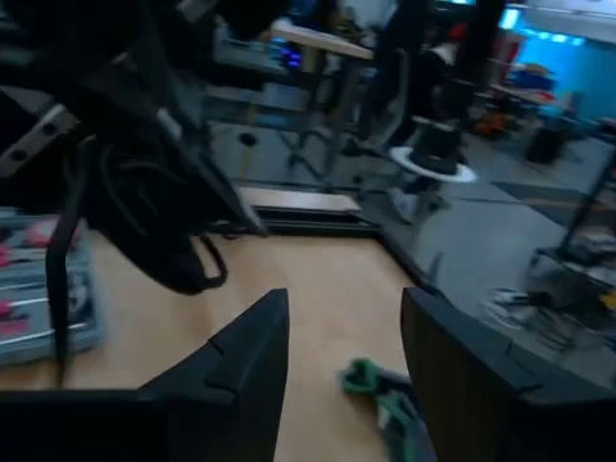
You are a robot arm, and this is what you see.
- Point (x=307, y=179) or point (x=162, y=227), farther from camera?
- Point (x=307, y=179).
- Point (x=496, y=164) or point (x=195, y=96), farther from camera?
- Point (x=496, y=164).
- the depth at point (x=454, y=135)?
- 1.92m.
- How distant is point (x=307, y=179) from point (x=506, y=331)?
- 1.80m.
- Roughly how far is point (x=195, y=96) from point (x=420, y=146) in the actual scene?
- 1.95m.
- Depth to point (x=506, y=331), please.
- 2.13m.
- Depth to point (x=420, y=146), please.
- 2.01m.
